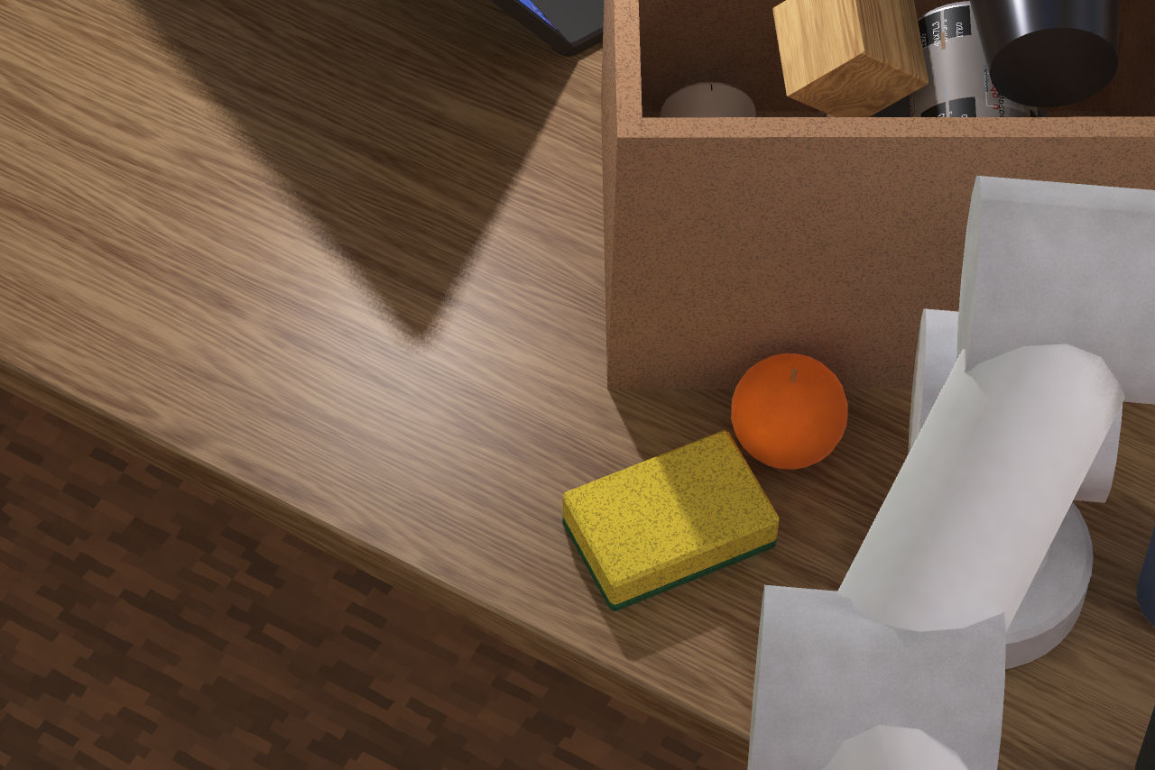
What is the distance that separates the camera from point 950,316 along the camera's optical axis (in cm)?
163.3

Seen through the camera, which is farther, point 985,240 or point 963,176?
point 963,176

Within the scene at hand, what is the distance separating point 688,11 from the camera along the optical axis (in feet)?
6.159

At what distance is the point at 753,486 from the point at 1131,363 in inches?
18.29

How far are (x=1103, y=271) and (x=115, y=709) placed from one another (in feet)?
4.160

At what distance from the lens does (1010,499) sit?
1328mm

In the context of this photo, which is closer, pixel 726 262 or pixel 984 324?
pixel 984 324

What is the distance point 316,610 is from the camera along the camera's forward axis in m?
2.493

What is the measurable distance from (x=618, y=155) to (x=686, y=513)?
0.205 metres

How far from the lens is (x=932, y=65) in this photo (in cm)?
178.4

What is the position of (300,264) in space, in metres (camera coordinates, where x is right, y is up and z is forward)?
(-0.153, 0.066, 1.890)

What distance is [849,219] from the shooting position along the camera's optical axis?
5.653 ft

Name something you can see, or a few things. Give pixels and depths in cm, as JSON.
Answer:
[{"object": "cube", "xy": [850, 53], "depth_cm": 174.7}]

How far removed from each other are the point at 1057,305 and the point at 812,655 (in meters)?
0.166

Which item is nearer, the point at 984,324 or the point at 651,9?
the point at 984,324

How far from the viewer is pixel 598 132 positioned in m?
1.945

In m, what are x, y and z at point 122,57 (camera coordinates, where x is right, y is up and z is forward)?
(-0.261, 0.188, 1.970)

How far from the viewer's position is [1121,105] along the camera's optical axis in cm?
190.8
